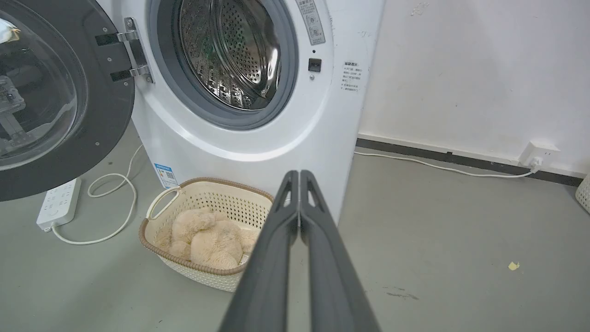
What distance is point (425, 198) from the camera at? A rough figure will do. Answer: 80 centimeters
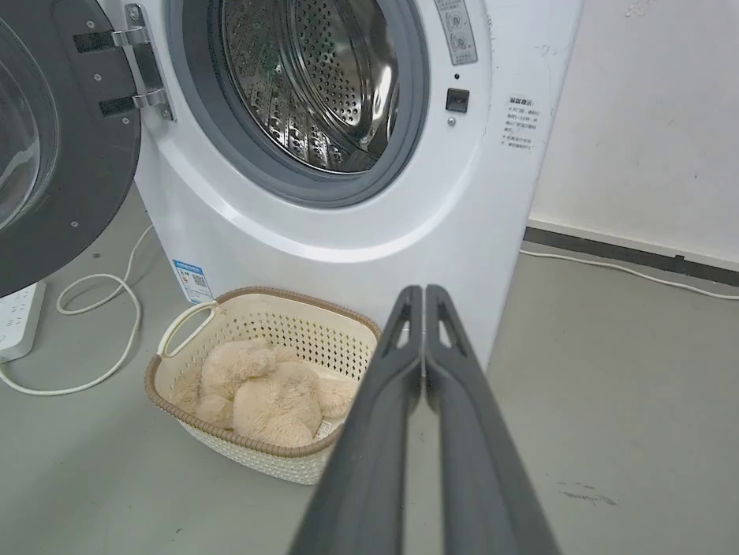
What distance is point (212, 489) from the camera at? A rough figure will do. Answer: 58 centimeters
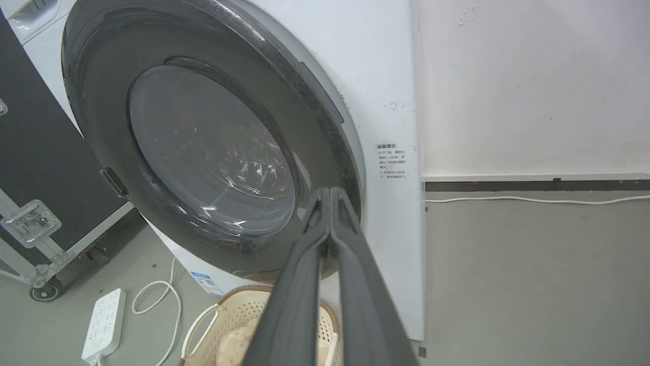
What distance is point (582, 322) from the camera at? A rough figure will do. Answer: 48 centimeters
